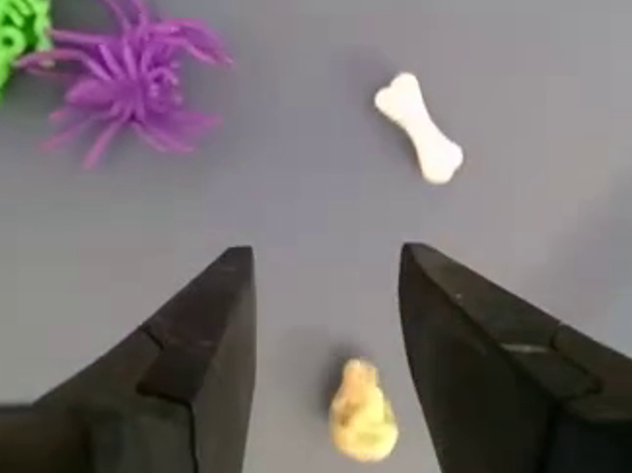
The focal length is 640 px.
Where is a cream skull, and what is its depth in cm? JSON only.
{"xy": [362, 409], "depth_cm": 14.8}
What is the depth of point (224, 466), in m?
0.075
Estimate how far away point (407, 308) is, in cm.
10.0
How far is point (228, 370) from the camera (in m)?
0.074
